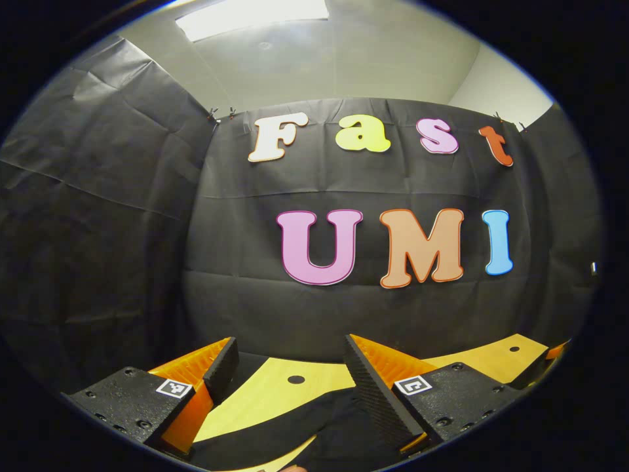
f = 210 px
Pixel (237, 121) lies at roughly 0.942 m from the camera.
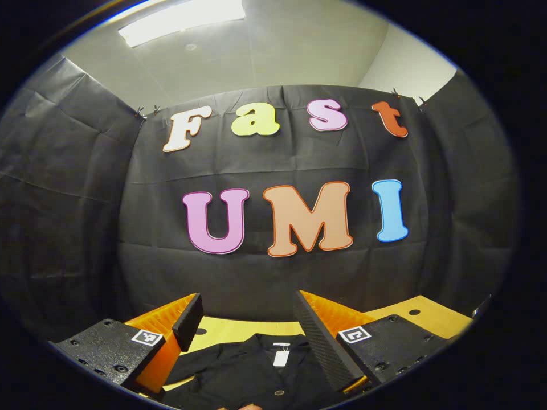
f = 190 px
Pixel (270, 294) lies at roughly 0.614 m from the camera.
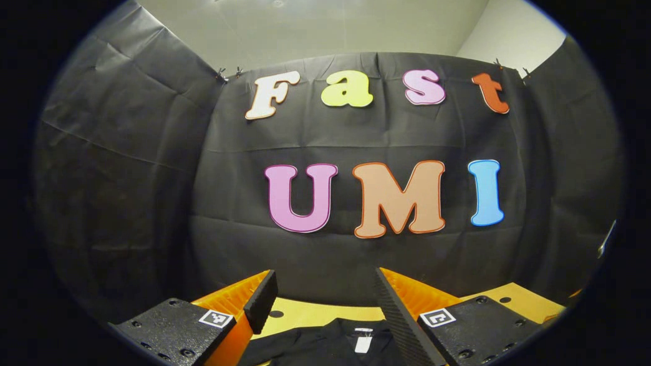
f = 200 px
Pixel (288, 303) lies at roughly 0.597 m from the camera.
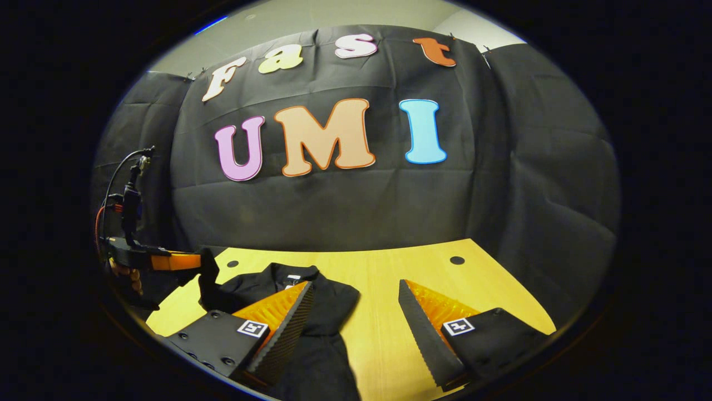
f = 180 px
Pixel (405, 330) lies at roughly 0.321 m from the camera.
